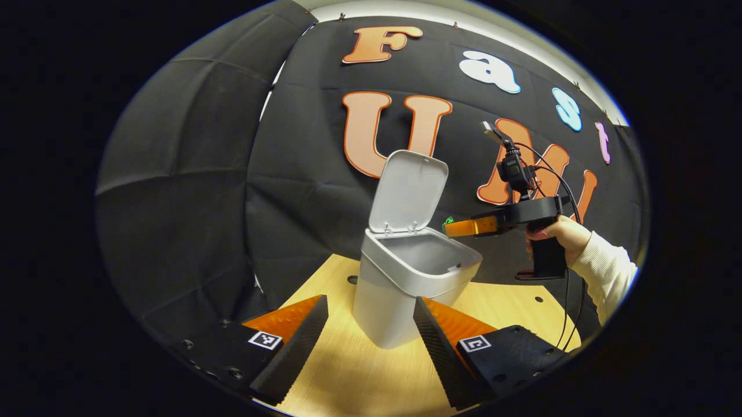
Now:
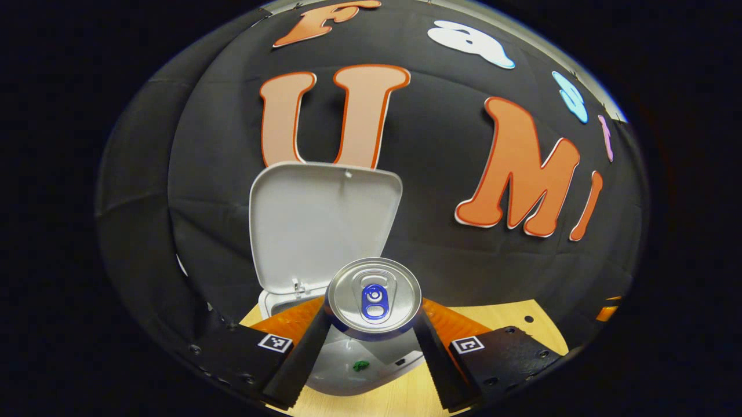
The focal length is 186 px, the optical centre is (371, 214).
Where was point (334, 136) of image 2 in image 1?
[403, 142]
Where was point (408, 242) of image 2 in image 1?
[447, 213]
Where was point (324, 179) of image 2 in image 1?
[415, 162]
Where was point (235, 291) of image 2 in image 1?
[291, 263]
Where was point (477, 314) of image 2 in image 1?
[496, 292]
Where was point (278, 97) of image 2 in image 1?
[360, 108]
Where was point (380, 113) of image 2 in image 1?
[434, 130]
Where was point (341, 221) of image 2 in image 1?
[417, 188]
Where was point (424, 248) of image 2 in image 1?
[457, 219]
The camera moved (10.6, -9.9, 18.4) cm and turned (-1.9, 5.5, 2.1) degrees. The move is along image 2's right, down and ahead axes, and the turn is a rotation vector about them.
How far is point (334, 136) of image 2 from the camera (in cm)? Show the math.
In image 1: (403, 142)
Lens distortion: too large to triangulate
Depth by eye ~ 31.8 cm
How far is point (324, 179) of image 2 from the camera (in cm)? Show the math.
In image 1: (415, 162)
Lens distortion: too large to triangulate
Depth by eye ~ 20.3 cm
